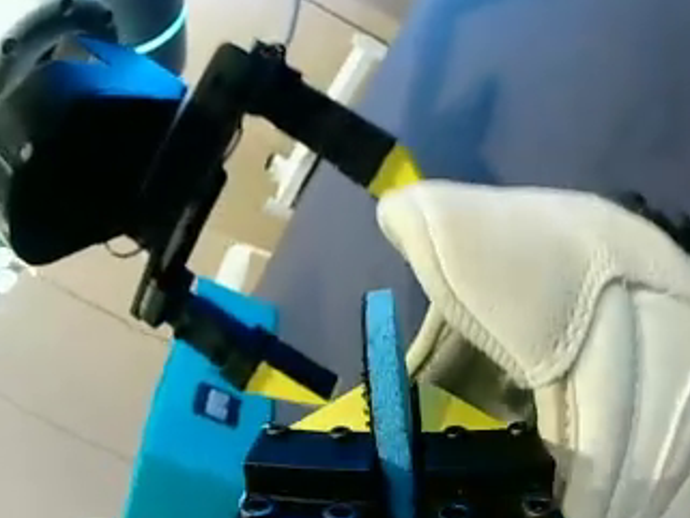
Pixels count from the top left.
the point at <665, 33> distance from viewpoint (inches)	7.0
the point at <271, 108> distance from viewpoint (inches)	6.4
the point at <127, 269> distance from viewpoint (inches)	94.9
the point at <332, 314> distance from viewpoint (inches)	19.3
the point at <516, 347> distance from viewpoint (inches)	3.3
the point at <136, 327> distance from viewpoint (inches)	91.0
